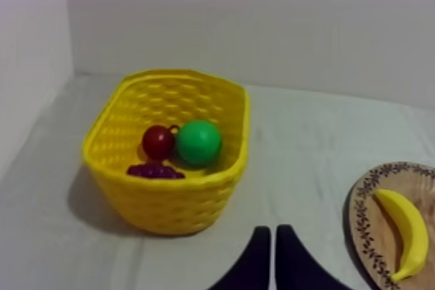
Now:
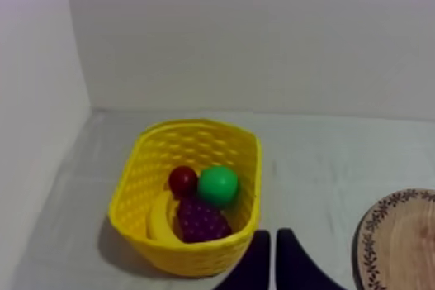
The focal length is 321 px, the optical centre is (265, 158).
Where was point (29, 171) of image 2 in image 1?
[2, 120]
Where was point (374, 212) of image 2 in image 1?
[365, 180]
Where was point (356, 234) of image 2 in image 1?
[348, 200]
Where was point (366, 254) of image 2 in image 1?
[358, 219]
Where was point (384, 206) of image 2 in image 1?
[375, 175]
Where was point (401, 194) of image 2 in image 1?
[392, 166]
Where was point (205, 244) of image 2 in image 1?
[185, 182]
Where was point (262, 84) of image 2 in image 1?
[249, 53]
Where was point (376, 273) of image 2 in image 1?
[371, 240]
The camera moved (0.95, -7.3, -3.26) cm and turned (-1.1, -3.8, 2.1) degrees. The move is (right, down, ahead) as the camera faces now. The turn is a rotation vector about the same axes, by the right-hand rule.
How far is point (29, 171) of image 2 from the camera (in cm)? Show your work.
Same point in image 1: (2, 120)
Lens distortion: too large to triangulate
Depth: about 42.3 cm
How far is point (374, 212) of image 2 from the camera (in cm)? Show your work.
Same point in image 1: (365, 180)
Lens distortion: too large to triangulate
Depth: about 51.7 cm
